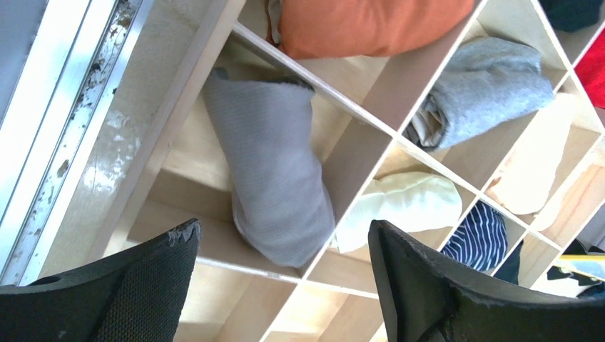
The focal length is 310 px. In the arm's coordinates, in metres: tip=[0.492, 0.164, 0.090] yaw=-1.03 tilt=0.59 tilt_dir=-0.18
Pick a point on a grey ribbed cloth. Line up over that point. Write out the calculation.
Grey ribbed cloth: pixel (259, 110)
Going straight down, the gripper lands at: (279, 209)
Gap right in the picture ≈ -0.008 m
Gap up in the picture ≈ 0.053 m
Picture right, in the arm's axes = (cos(yaw), sin(yaw)) = (cos(-1.03), sin(-1.03)) = (0.515, -0.857)
Picture up, in the arm's axes = (-sin(yaw), cos(yaw)) = (0.857, 0.515)
Move = gap right · picture right + gap up · picture up = -0.008 · (0.515, -0.857) + 0.053 · (0.857, 0.515) = (0.041, 0.034) m
Goal = tip + move = (0.492, 0.164) + (0.041, 0.034) = (0.533, 0.198) m
Length of the move = √(0.041² + 0.034²) = 0.053 m
Lined up before moving (within 0.02 m)? 0.053 ≥ 0.02, so no
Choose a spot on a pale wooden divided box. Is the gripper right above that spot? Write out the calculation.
Pale wooden divided box: pixel (257, 301)
Going straight down, the gripper lands at: (279, 209)
Gap right in the picture ≈ -0.008 m
Gap up in the picture ≈ -0.093 m
Picture right, in the arm's axes = (cos(yaw), sin(yaw)) = (cos(-1.03), sin(-1.03)) = (0.515, -0.857)
Picture up, in the arm's axes = (-sin(yaw), cos(yaw)) = (0.857, 0.515)
Move = gap right · picture right + gap up · picture up = -0.008 · (0.515, -0.857) + (-0.093) · (0.857, 0.515) = (-0.084, -0.041) m
Goal = tip + move = (0.492, 0.164) + (-0.084, -0.041) = (0.408, 0.123) m
Length of the move = √((-0.084)² + (-0.041)²) = 0.093 m
Lined up (within 0.02 m)? 0.093 ≥ 0.02, so no
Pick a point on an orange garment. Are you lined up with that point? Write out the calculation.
Orange garment: pixel (330, 28)
Going straight down, the gripper lands at: (279, 209)
Gap right in the picture ≈ 0.029 m
Gap up in the picture ≈ 0.087 m
Picture right, in the arm's axes = (cos(yaw), sin(yaw)) = (cos(-1.03), sin(-1.03)) = (0.515, -0.857)
Picture up, in the arm's axes = (-sin(yaw), cos(yaw)) = (0.857, 0.515)
Move = gap right · picture right + gap up · picture up = 0.029 · (0.515, -0.857) + 0.087 · (0.857, 0.515) = (0.089, 0.020) m
Goal = tip + move = (0.492, 0.164) + (0.089, 0.020) = (0.581, 0.184) m
Length of the move = √(0.089² + 0.020²) = 0.091 m
Lined up (within 0.02 m)? 0.091 ≥ 0.02, so no
